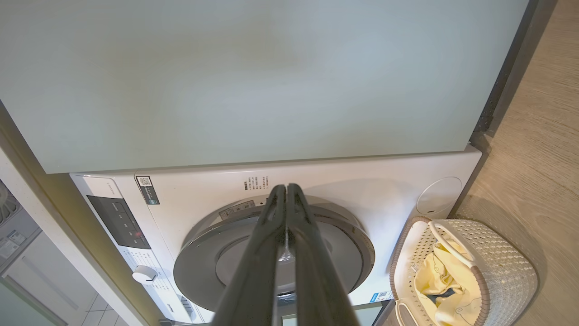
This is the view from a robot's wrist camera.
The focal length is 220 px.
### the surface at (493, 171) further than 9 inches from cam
yes

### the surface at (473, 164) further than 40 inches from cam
no

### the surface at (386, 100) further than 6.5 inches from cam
yes

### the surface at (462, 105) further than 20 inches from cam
no

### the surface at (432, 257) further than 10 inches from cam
yes

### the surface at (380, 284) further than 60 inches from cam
no

